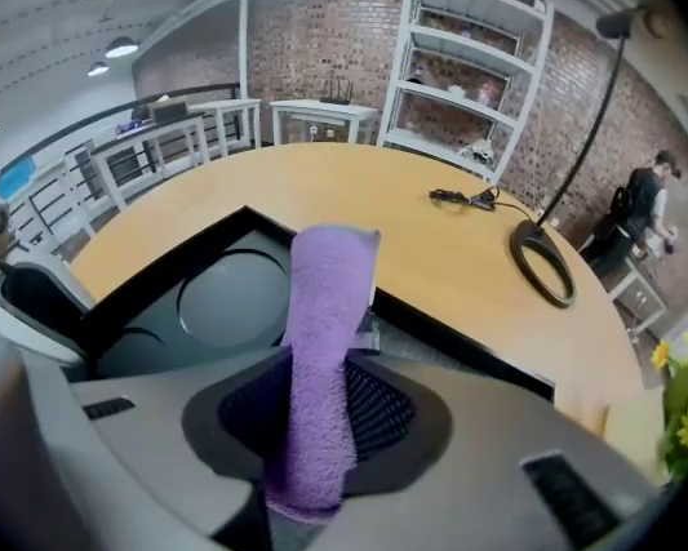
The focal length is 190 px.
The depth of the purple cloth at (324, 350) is 92 millimeters.
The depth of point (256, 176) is 285 millimeters.
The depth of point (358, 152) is 430 millimeters.
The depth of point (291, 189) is 268 millimeters.
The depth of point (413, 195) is 313 millimeters.
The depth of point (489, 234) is 277 millimeters.
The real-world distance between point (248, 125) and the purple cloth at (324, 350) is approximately 3236 millimeters.
